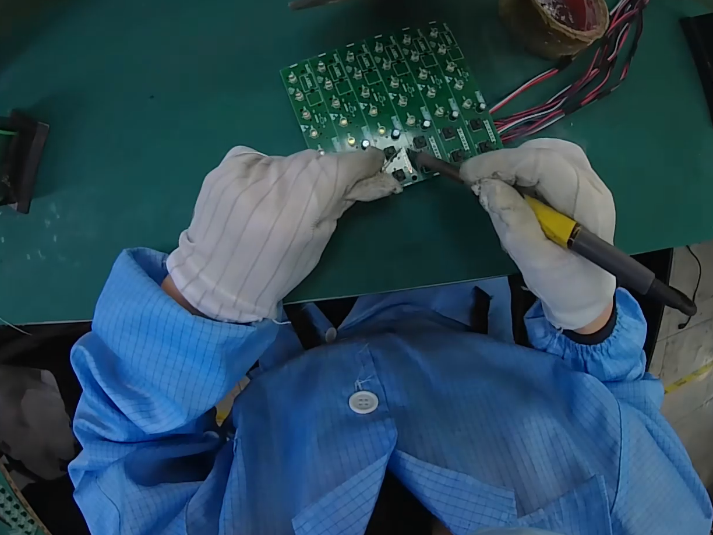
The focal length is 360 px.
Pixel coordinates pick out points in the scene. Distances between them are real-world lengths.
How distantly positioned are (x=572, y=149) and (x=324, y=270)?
0.207m

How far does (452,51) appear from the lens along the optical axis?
0.234m

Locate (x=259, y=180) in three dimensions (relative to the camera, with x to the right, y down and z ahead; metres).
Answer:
(-0.049, -0.044, 0.173)

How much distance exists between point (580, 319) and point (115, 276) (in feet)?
0.987

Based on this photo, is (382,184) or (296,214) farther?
(382,184)

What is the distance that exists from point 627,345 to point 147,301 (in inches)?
13.57

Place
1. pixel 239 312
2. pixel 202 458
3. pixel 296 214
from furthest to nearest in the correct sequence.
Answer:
1. pixel 202 458
2. pixel 239 312
3. pixel 296 214

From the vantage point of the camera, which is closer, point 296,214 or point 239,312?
point 296,214

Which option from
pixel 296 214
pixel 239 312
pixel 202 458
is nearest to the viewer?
pixel 296 214

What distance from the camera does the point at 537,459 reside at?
0.184m

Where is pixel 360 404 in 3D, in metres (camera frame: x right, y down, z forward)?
(0.003, 0.096, 0.236)

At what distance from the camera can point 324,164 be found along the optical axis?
0.578 ft

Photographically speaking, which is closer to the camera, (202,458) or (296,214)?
(296,214)

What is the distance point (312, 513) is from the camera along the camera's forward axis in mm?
151

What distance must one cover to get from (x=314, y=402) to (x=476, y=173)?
0.185m

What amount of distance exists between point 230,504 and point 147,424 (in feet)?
0.249

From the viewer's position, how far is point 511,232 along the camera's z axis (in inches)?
6.68

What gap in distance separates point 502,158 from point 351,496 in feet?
0.636

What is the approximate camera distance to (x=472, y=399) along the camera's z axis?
235 millimetres

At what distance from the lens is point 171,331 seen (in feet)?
0.589

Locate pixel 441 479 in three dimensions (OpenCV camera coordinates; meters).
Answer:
(0.048, 0.121, 0.174)

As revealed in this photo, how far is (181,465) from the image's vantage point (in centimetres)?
21.5

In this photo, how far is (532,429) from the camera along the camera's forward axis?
7.99 inches
